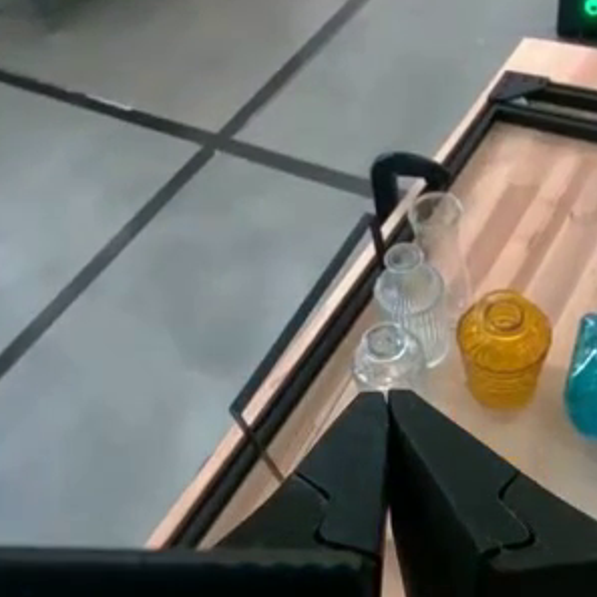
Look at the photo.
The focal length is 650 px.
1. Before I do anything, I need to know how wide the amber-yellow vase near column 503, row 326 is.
6.7 cm.
